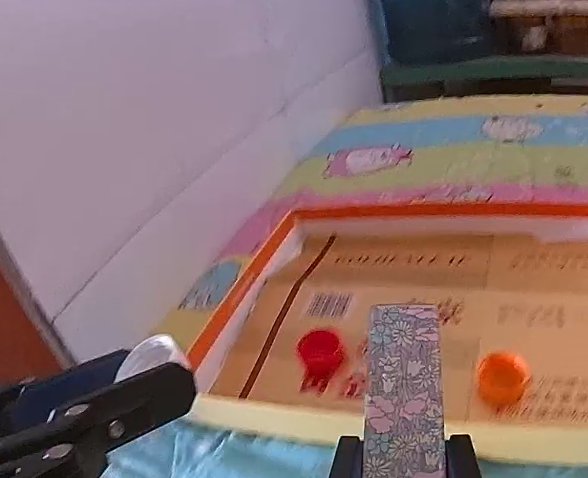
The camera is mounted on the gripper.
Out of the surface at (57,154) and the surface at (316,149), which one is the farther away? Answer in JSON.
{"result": "surface at (316,149)"}

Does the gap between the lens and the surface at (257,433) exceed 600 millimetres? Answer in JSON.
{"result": false}

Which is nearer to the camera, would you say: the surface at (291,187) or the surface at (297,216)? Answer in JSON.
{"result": "surface at (297,216)"}

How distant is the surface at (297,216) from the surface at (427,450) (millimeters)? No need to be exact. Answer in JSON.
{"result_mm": 378}

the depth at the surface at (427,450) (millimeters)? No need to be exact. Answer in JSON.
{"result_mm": 101}

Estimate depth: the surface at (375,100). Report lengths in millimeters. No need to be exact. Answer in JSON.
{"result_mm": 1059}

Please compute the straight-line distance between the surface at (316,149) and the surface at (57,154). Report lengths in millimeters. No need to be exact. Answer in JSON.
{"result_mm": 439}

